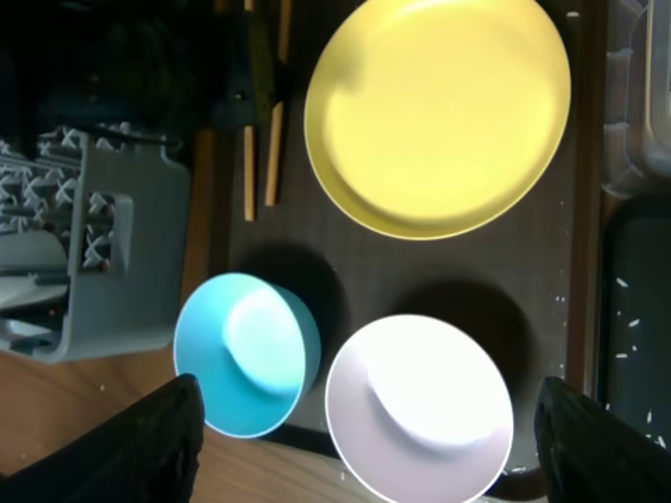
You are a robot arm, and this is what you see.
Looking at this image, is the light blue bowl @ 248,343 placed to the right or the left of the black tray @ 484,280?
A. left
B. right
A
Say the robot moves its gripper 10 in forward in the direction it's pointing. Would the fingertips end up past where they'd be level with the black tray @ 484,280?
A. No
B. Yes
B
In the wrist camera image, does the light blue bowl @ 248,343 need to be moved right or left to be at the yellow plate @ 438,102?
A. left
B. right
B
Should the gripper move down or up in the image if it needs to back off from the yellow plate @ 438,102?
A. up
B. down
B
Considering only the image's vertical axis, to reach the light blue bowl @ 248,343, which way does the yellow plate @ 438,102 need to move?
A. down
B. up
A
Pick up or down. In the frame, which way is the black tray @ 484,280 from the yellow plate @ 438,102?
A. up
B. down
B
